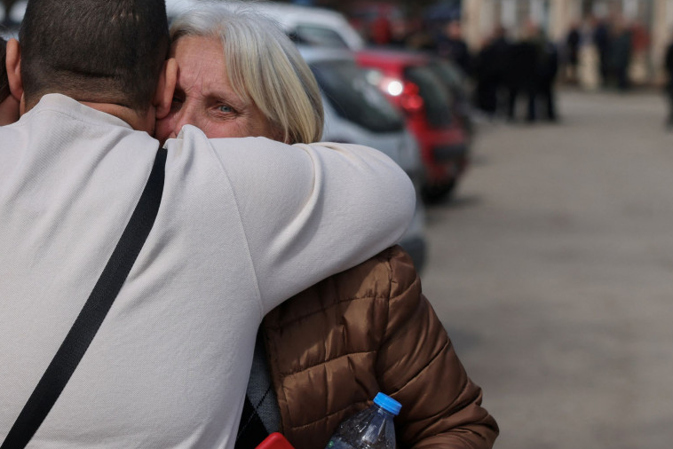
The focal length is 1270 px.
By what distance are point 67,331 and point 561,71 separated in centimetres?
3371

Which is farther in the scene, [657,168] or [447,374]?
[657,168]

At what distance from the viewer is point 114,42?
185 centimetres

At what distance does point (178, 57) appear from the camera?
222cm

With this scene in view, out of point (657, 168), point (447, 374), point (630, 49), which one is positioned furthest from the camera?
point (630, 49)

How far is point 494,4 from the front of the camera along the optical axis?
1432 inches

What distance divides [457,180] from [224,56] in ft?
40.8

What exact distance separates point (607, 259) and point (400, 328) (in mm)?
9422

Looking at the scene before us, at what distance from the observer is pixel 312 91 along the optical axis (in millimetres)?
2286

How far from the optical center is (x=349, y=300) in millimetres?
2010

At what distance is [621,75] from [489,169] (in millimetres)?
15225

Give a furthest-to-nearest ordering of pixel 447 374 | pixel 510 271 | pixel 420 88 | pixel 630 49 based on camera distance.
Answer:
pixel 630 49, pixel 420 88, pixel 510 271, pixel 447 374

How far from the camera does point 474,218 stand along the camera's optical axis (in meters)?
13.6

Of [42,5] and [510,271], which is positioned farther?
[510,271]

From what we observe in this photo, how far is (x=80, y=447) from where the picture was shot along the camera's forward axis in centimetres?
172

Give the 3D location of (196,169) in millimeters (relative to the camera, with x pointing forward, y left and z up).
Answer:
(1765, 196, 76)

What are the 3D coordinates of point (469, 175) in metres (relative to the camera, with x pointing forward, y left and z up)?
(17.49, -1.81, 0.68)

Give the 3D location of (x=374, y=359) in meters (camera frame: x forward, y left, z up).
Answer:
(2.05, -0.06, -0.22)

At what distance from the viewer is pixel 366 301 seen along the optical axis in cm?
201

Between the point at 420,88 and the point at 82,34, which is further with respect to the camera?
the point at 420,88

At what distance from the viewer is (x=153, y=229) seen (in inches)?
67.3

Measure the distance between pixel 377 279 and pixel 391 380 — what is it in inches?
7.0

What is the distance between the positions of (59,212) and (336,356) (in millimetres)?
542
